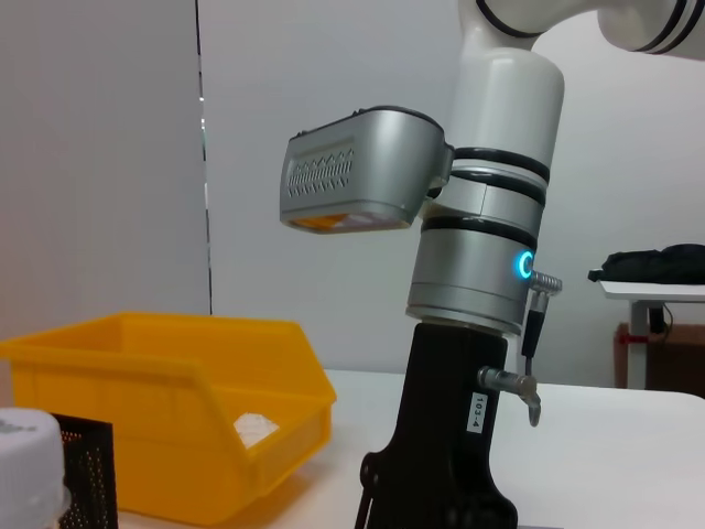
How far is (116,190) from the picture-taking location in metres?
0.71

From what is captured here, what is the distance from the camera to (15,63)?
57.8cm

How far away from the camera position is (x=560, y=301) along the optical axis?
101.04 inches

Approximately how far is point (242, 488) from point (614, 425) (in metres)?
0.38

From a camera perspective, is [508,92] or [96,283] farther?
[96,283]

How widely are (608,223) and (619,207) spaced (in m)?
0.07

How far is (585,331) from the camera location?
2.56 m

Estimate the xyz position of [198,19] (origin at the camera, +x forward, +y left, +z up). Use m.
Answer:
(0.874, 0.189, 0.321)

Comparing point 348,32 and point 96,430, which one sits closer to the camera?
point 96,430

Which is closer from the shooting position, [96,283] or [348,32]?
[96,283]

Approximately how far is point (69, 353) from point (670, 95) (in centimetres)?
243.2

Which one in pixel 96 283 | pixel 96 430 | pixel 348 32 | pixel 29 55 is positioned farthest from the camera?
pixel 348 32

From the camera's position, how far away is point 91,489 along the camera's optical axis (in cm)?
33.8

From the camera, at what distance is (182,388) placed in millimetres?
440

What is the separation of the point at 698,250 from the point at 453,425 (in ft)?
6.15

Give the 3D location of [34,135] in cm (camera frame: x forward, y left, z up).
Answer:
(60.2, 27.5, 11.8)

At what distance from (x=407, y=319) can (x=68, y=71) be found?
1.540 ft

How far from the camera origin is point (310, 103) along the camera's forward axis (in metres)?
0.85

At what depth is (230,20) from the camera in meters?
0.86

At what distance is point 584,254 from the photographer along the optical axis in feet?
8.29

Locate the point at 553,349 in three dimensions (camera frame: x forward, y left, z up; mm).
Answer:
(2593, -801, -317)

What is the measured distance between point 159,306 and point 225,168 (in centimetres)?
21.0

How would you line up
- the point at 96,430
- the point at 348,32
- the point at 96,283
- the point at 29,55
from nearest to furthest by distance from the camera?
1. the point at 96,430
2. the point at 29,55
3. the point at 96,283
4. the point at 348,32
